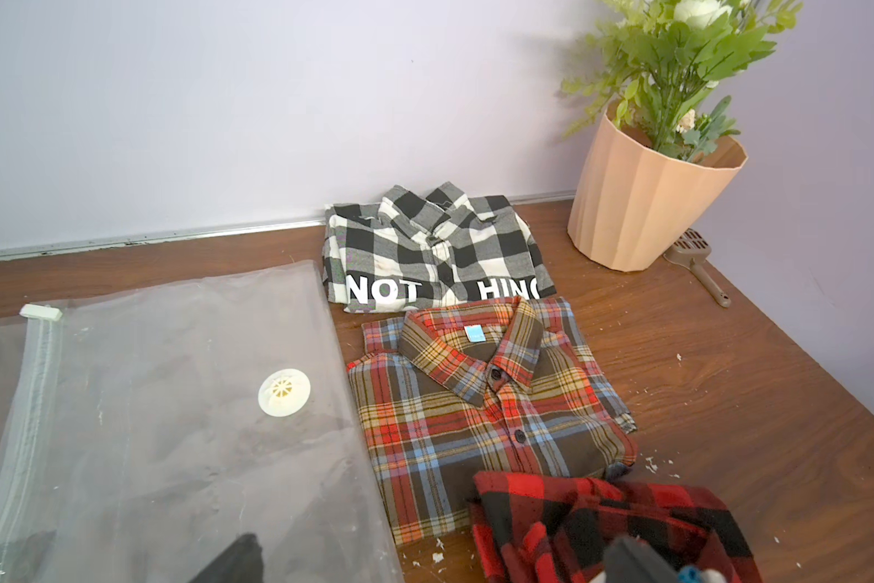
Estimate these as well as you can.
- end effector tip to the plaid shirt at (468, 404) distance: 11.7in.
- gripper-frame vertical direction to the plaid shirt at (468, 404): Down.
